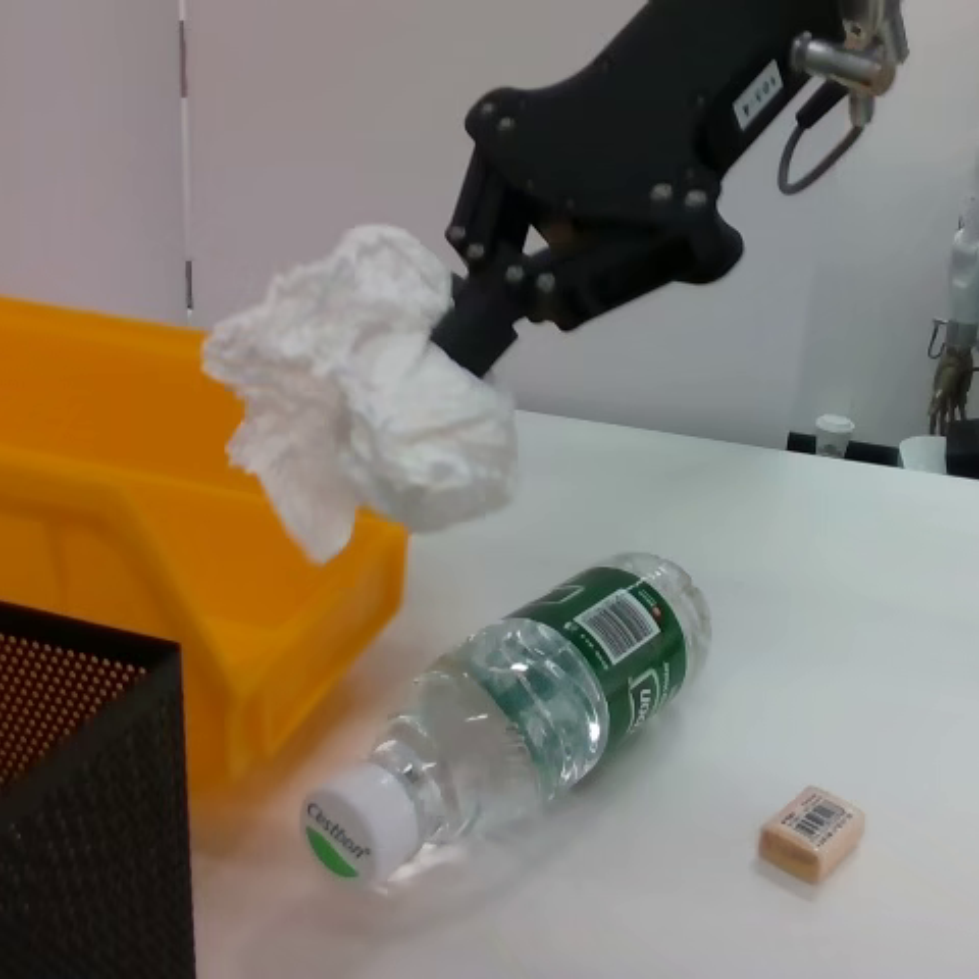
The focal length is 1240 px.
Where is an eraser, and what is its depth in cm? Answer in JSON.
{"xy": [812, 835], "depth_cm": 39.5}
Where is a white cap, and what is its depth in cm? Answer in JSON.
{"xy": [359, 820], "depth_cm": 34.1}
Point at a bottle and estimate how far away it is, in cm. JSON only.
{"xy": [514, 714], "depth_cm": 38.5}
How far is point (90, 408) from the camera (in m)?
0.48
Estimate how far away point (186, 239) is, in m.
0.80
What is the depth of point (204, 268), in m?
0.81
